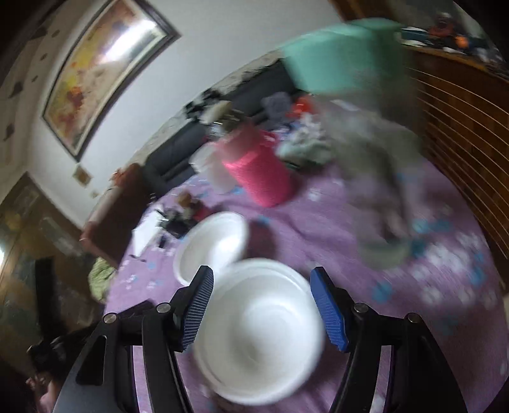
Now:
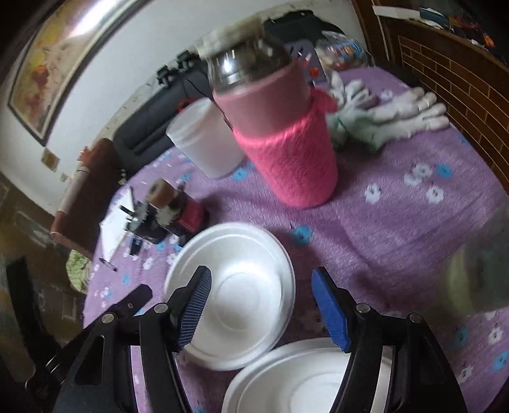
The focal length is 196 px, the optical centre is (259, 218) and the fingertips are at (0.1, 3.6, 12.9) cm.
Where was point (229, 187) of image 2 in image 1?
[230, 199]
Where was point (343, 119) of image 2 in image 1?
[303, 149]
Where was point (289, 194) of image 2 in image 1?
[257, 197]
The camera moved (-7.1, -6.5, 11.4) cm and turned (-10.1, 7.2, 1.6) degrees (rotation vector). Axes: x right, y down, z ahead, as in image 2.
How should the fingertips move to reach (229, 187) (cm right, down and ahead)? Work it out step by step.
Match in image 1: (230, 199)
Lens distortion: small
Corrected for the turn = (230, 199) rotated by (10.1, -7.2, -1.6) degrees = (202, 163)
Parallax in x = 202 - 229 = -27 px
Pixels from centre = 202 - 259 = -57 px
Depth = (focal length × move right - pixels from centre × move ahead) / parallax = (196 × (-7.1) - (-57) × 11.4) / (-27) = (-1391.6 - (-649.8)) / (-27) = -741.8 / (-27) = 27.5 cm
Right of the camera = (x - centre x) × depth / focal length = (229 - 259) × 27.5 / 196 = -4.2 cm
Down from the camera = (y - centre y) × depth / focal length = (187 - 218) × 27.5 / 196 = -4.3 cm
Offset = (right, down, depth) - fingertips = (-4.2, -4.3, 27.5) - (0.1, 3.6, 12.9) = (-4.3, -7.9, 14.6) cm
Between the fingers? no
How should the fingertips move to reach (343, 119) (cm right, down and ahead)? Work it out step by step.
Match in image 1: (303, 149)
Lens distortion: too large to triangulate
Depth ≈ 20.4 cm
Right of the camera ≈ 10.3 cm
Down from the camera ≈ -12.2 cm
Offset = (right, down, depth) - fingertips = (10.3, -12.2, 20.4) - (0.1, 3.6, 12.9) = (10.2, -15.8, 7.5) cm
Between the fingers? no
